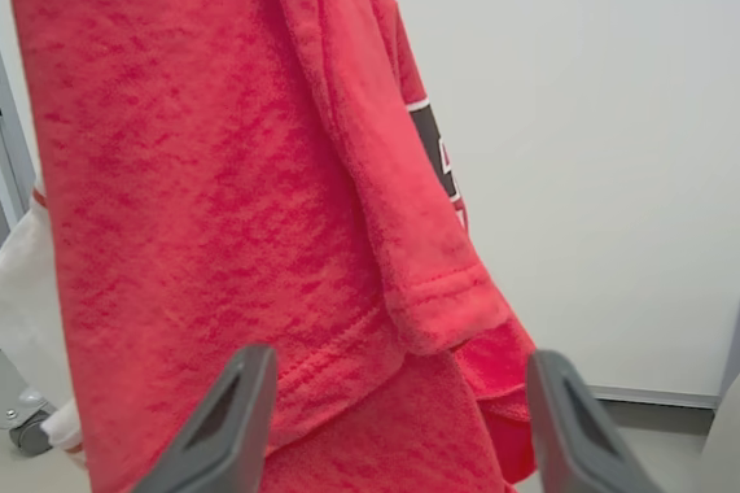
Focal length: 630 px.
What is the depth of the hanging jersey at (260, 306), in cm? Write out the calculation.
Physical size ≈ 10.0 cm
Edges: (65, 338), (487, 270)
Apparent size = √((487 − 65)² + (338 − 270)²) = 427 px
Depth = focal length × physical size ÷ apparent size = 630 × 10.0 ÷ 427 = 14.8 cm
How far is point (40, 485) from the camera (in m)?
0.84
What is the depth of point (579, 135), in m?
0.70
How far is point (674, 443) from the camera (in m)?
0.88
